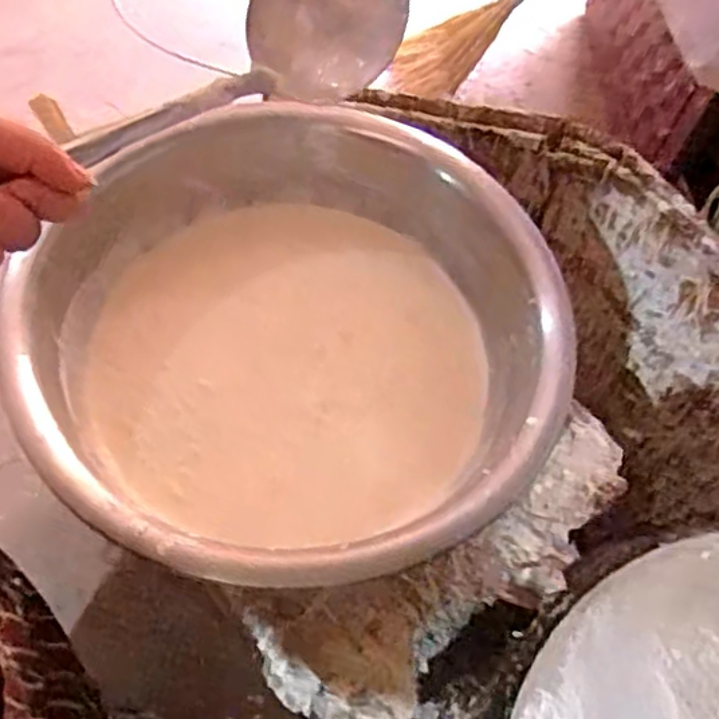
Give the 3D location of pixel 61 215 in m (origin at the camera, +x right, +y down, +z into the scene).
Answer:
(-0.141, -0.068, 0.352)

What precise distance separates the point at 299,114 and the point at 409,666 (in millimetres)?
560

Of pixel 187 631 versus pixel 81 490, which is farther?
pixel 187 631

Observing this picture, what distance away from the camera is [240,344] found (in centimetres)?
83.1

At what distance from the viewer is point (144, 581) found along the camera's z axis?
1.336 metres

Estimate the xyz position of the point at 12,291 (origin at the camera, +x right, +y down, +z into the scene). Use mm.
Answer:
(-301, -59, 645)

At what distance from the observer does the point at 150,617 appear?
1307mm

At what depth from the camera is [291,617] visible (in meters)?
0.721

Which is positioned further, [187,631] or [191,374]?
[187,631]

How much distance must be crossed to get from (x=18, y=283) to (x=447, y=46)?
5.166 feet

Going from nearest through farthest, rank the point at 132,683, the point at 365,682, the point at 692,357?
the point at 365,682 < the point at 692,357 < the point at 132,683

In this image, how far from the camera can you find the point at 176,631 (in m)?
1.302

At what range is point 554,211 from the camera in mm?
1052

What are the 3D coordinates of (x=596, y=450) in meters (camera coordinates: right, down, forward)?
(0.241, 0.093, 0.837)

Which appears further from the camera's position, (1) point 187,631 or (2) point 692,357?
(1) point 187,631

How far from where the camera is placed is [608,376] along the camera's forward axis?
117.3 centimetres

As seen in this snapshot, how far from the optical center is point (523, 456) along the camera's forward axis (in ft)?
2.180

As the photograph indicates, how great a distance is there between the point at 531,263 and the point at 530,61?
59.10 inches

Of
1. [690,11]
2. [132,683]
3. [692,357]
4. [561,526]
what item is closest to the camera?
[561,526]

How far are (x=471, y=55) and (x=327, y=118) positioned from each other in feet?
3.983

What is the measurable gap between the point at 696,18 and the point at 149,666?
1280 millimetres

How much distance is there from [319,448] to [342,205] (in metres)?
0.289

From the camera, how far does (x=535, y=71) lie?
2049 millimetres
